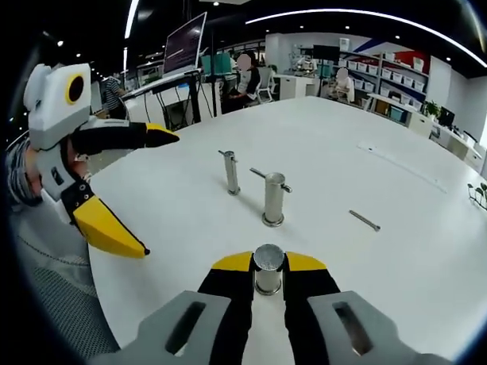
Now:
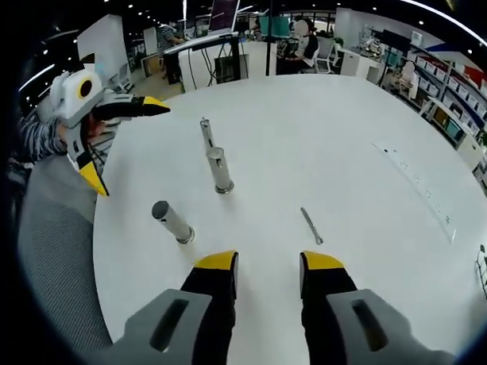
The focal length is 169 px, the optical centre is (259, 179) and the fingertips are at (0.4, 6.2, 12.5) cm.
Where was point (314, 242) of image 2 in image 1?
[374, 231]
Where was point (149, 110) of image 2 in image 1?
[153, 140]
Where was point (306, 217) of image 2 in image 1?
[356, 215]
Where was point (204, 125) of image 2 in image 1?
[230, 157]
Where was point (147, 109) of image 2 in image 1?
[150, 137]
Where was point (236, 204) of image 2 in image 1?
[294, 230]
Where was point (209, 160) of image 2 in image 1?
[267, 188]
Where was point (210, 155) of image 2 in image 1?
[273, 182]
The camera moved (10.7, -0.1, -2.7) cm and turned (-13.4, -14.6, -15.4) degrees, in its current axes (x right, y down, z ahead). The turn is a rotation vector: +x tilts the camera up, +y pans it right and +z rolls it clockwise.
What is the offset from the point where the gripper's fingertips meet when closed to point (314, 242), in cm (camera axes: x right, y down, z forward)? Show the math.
In image 1: (374, 231)
Lens distortion: too large to triangulate
Estimated depth ≈ 17.9 cm
Right of the camera ≈ 6.3 cm
Down from the camera ≈ 7.3 cm
From the fingertips = (right, down, depth) - fingertips = (6.3, 7.3, 17.9) - (0.4, 6.2, 12.5) = (5.9, 1.1, 5.4) cm
Is that point where the fingertips would close? no
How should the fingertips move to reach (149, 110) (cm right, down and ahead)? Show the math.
In image 1: (153, 140)
Lens distortion: too large to triangulate
Estimated depth ≈ 20.1 cm
Right of the camera ≈ -16.8 cm
Down from the camera ≈ -10.5 cm
From the fingertips = (right, down, depth) - fingertips = (-16.8, -10.5, 20.1) - (0.4, 6.2, 12.5) = (-17.2, -16.7, 7.6) cm
Is that point where the fingertips would close? no
